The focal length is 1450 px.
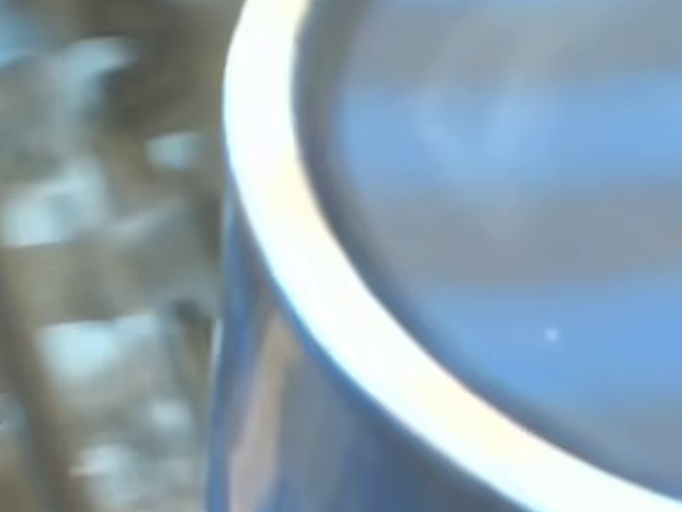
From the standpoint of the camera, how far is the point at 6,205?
0.345 meters

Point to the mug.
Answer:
[586,365]

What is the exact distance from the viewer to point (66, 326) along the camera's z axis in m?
0.344

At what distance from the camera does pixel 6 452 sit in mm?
567

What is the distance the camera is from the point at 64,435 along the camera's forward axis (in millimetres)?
343

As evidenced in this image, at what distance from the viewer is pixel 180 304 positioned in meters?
0.341

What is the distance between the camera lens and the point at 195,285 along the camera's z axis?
0.342 meters

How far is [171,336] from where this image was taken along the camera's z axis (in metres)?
0.340

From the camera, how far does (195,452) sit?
337 mm
